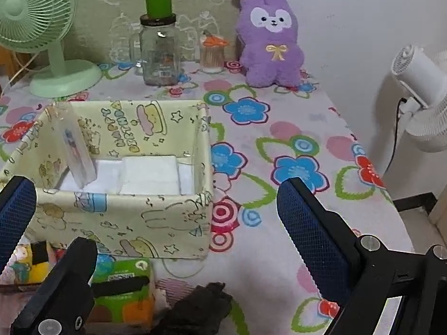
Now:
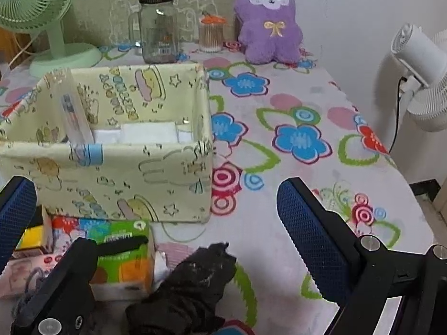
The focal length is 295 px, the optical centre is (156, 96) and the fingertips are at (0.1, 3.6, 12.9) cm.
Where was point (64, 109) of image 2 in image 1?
[66, 143]
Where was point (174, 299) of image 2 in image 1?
out of view
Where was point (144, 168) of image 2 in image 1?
[147, 217]
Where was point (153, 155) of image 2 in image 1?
[155, 206]
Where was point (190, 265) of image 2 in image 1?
[188, 305]
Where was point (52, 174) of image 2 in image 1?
[57, 216]
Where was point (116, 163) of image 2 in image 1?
[120, 212]
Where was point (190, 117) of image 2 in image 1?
[190, 152]
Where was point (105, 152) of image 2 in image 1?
[109, 202]
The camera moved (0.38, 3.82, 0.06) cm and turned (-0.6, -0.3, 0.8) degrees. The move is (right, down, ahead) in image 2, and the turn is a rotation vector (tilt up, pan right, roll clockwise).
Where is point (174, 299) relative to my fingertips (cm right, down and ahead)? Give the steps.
Same point in image 1: out of view, so can't triangulate
Depth by eye ≈ 15.6 cm
Right of the camera ≈ 1.2 cm
Down from the camera ≈ 13.1 cm
From the fingertips = (right, down, depth) - fingertips = (1.2, 13.1, 15.6) - (0.1, 3.6, 12.9) = (1.1, 9.5, 2.7) cm
Would the fingertips close on that exact spot? no
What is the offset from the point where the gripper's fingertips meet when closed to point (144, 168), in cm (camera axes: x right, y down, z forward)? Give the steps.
Same point in image 1: (147, 217)
Lens distortion: too large to triangulate
Depth by eye ≈ 22.1 cm
Right of the camera ≈ -0.9 cm
Down from the camera ≈ 5.6 cm
From the fingertips = (right, down, depth) - fingertips = (-0.9, 5.6, 22.1) - (0.1, 3.6, 12.9) = (-1.0, 2.0, 9.2) cm
Would the fingertips close on that exact spot? no
